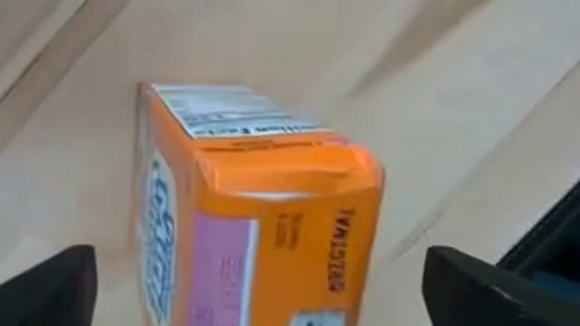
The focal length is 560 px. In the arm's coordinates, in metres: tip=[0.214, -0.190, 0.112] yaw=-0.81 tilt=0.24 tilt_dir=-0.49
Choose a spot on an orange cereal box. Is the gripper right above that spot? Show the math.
Orange cereal box: at (256, 206)
Where the gripper would land: (262, 266)
Offset right in the image ≈ -0.001 m
Offset up in the image ≈ 0.013 m
Image right, in the arm's axes = (cos(yaw), sin(yaw)) = (cos(-0.81), sin(-0.81)) = (0.689, -0.724)
Image up, in the arm's axes = (-sin(yaw), cos(yaw)) = (0.724, 0.689)
Move = offset right × image right + offset up × image up = -0.001 × (0.689, -0.724) + 0.013 × (0.724, 0.689) = (0.009, 0.010) m
Goal = tip + move = (0.214, -0.190) + (0.009, 0.010) = (0.223, -0.180) m
Distance to move = √(0.009² + 0.010²) = 0.013 m
Lined up (within 0.02 m)? 0.013 < 0.02, so yes
